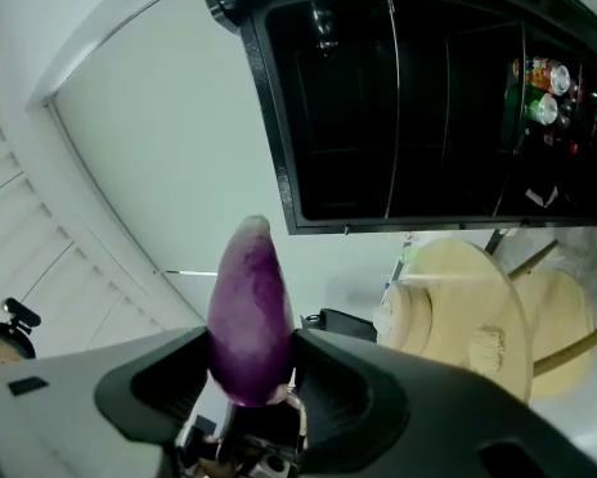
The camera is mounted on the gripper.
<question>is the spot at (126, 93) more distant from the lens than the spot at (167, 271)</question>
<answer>No</answer>
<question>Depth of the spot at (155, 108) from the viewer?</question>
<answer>Roughly 2.2 feet</answer>
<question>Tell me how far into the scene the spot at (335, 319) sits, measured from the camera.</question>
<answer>Roughly 4.3 feet</answer>
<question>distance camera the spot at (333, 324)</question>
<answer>Roughly 4.4 feet</answer>
